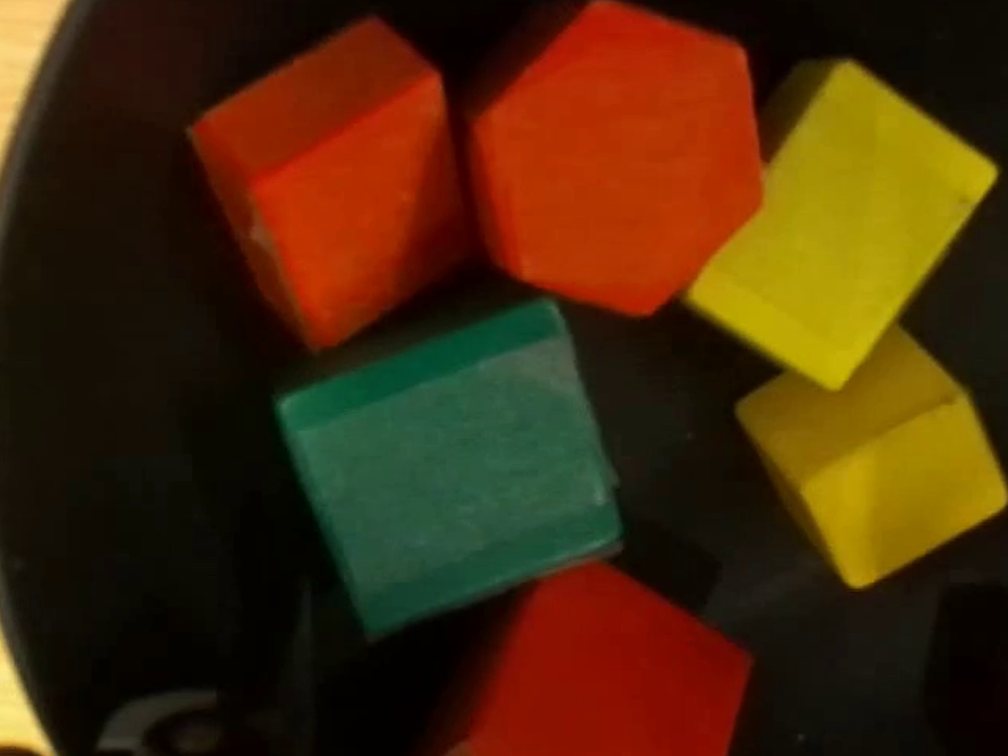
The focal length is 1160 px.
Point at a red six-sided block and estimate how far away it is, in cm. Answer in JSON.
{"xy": [619, 174], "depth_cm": 14.3}
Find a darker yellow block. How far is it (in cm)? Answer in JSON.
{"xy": [884, 463], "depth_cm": 16.9}
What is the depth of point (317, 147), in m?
0.137
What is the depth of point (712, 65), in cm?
13.8
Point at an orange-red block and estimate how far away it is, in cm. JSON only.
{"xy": [339, 190], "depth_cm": 14.1}
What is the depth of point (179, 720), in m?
0.115
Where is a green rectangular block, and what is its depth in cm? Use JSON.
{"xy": [450, 474], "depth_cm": 15.2}
